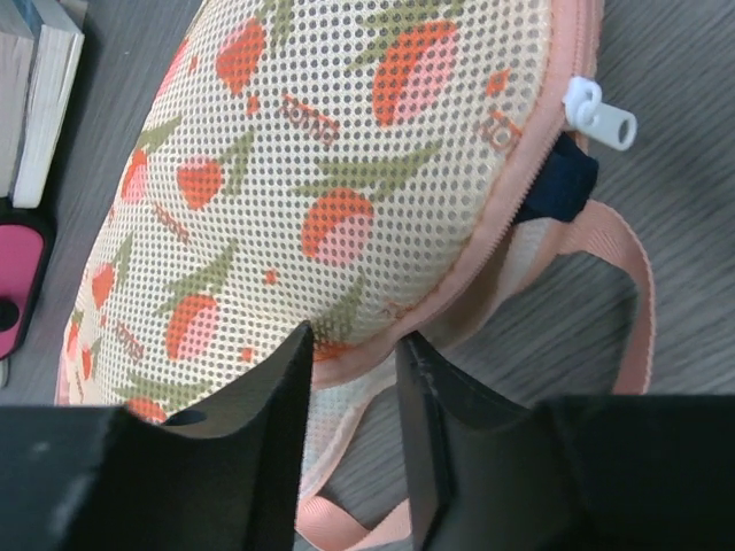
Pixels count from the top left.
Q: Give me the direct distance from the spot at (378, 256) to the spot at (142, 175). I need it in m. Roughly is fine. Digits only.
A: 0.11
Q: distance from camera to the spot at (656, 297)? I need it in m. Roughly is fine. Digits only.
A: 0.13
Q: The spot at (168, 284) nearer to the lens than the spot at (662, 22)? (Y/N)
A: N
